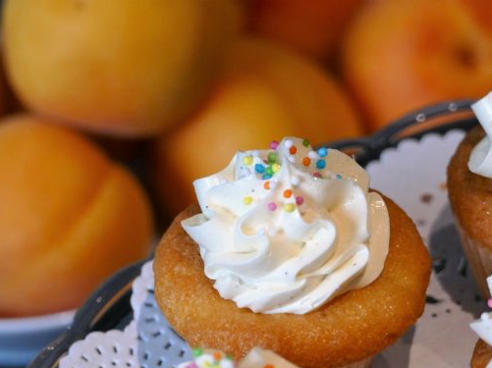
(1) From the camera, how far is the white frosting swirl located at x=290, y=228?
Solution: 0.337 metres.
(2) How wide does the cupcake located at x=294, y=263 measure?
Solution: 0.064 metres.
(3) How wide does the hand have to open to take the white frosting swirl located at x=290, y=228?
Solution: 0.048 metres.
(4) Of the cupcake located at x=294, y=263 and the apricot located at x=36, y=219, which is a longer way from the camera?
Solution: The apricot.
